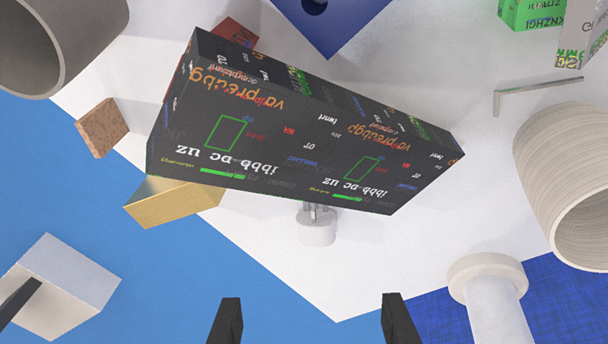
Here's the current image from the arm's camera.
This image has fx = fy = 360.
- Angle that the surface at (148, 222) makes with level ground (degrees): 0 deg
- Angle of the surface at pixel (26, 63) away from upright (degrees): 7 deg
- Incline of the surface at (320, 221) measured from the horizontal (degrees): 90 deg
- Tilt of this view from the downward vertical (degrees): 38 deg
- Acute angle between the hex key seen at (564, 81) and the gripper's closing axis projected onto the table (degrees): 14 deg
